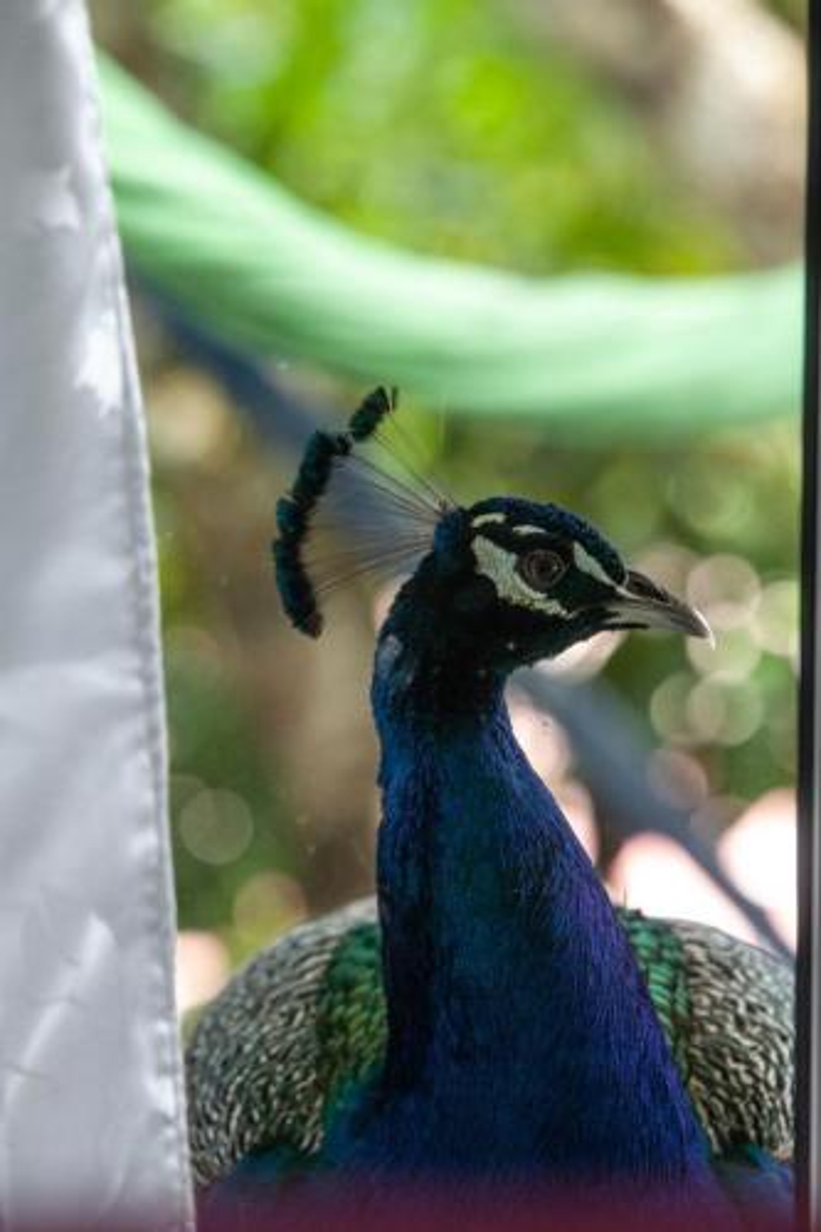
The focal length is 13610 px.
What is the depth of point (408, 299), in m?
4.33
